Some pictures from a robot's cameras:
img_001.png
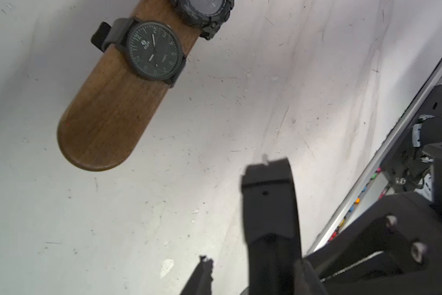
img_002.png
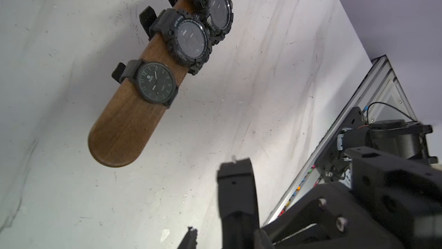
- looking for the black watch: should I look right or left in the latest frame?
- Left
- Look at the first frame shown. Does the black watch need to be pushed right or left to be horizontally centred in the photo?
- Right
